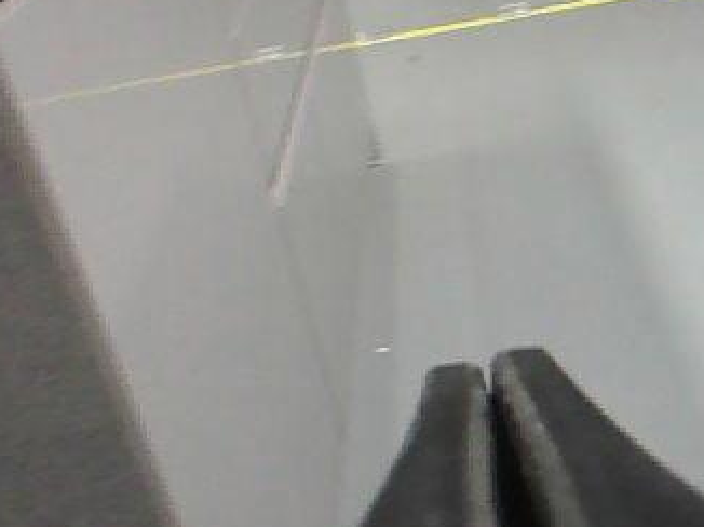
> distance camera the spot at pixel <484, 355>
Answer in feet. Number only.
5.7
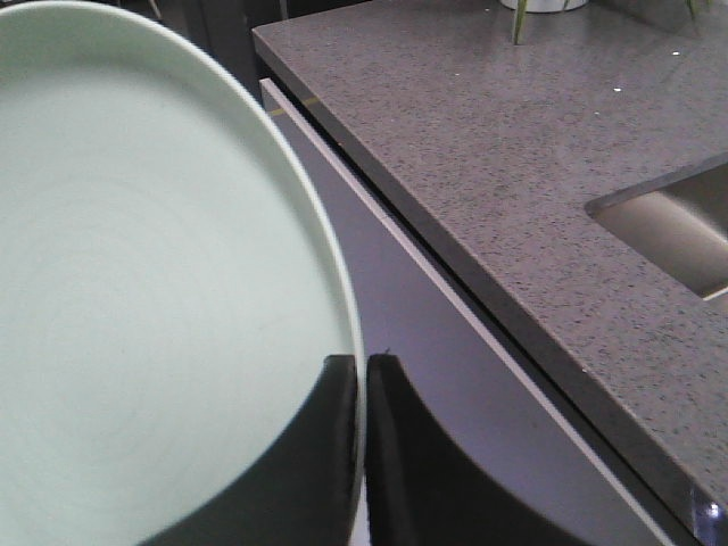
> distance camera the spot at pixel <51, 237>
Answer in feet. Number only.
0.5
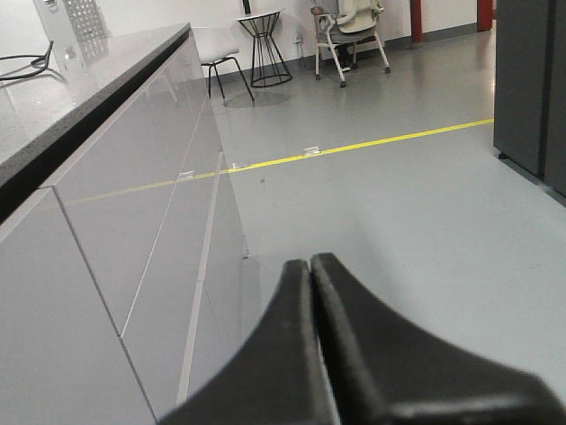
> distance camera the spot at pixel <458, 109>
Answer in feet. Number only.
9.5
